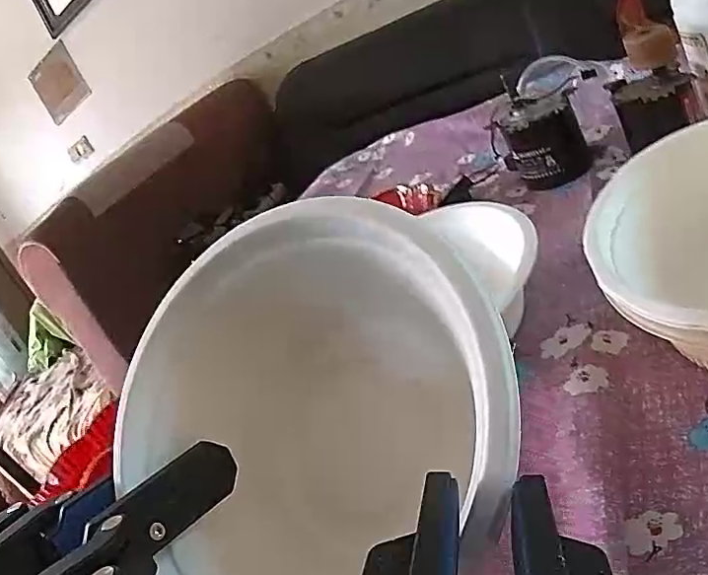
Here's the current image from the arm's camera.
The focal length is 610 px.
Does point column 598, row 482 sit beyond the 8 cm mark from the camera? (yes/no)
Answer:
yes
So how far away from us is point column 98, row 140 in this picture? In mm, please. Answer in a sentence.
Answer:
From where the picture was taken, point column 98, row 140 is about 2441 mm away.
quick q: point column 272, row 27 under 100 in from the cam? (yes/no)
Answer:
yes
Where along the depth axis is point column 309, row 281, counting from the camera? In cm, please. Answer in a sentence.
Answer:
The camera is separated from point column 309, row 281 by 18.3 cm.
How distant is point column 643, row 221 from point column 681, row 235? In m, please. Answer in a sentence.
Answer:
Taking depth into account, point column 681, row 235 and point column 643, row 221 are 0.020 m apart.
